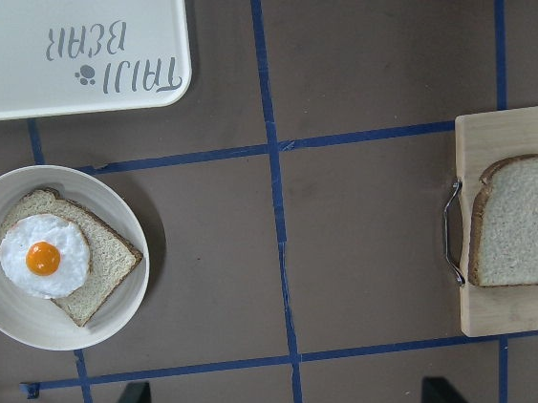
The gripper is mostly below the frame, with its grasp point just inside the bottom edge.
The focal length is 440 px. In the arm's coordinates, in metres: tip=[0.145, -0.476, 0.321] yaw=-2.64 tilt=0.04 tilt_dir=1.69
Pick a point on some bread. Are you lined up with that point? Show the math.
Bread: pixel (512, 214)
Spot straight below the gripper: (267, 243)
Error right in the image ≈ 0.250 m
Error up in the image ≈ 0.032 m
Image right, in the arm's axes = (cos(yaw), sin(yaw)) = (cos(-2.64), sin(-2.64)) = (-0.877, -0.481)
Image up, in the arm's axes = (-sin(yaw), cos(yaw)) = (0.481, -0.877)
Move = error right * image right + error up * image up = 0.250 * (-0.877, -0.481) + 0.032 * (0.481, -0.877) = (-0.204, -0.148) m
New position = tip + move = (0.145, -0.476) + (-0.204, -0.148) = (-0.059, -0.624) m
Distance to move = sqrt((-0.204)^2 + (-0.148)^2) = 0.252 m
Lined up (within 0.02 m)? 0.252 >= 0.02, so no
